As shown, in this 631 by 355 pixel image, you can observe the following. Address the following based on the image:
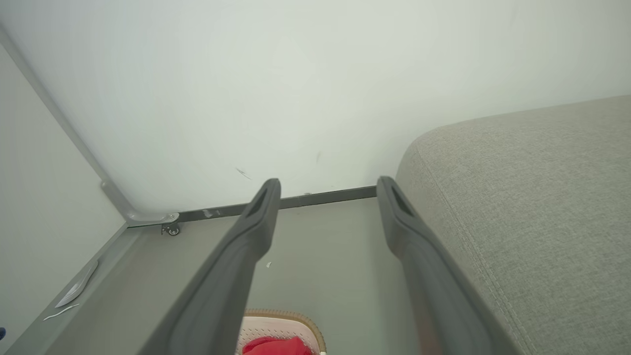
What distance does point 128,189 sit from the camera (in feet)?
2.78

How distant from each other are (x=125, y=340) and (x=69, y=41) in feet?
2.51

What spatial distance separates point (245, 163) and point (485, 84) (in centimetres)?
68.3

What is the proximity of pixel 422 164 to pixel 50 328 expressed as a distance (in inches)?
39.68

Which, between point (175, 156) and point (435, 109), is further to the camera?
point (175, 156)

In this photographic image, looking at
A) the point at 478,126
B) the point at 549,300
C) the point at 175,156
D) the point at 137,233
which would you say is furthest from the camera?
the point at 137,233

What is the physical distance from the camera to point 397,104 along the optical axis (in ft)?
2.07

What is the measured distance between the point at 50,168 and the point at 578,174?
1098 millimetres

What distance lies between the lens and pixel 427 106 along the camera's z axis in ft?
2.06

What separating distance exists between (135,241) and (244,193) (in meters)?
0.46

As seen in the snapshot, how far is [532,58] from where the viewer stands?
0.54m

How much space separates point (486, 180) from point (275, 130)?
535mm

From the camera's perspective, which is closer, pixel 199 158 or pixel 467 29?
pixel 467 29

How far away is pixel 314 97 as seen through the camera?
634mm

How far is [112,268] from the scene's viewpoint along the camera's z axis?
79.7 centimetres

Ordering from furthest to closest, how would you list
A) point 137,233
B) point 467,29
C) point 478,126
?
point 137,233, point 467,29, point 478,126

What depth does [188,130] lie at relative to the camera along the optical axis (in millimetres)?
713

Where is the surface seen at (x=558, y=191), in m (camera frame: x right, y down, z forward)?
(0.242, 0.014, 0.236)

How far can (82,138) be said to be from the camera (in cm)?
74.1

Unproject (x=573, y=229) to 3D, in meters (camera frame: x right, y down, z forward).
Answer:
(0.222, 0.045, 0.202)

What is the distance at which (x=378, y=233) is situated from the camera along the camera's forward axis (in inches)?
27.27

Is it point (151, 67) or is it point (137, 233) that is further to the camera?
point (137, 233)

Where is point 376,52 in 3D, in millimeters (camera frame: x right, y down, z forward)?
(142, -289, 563)
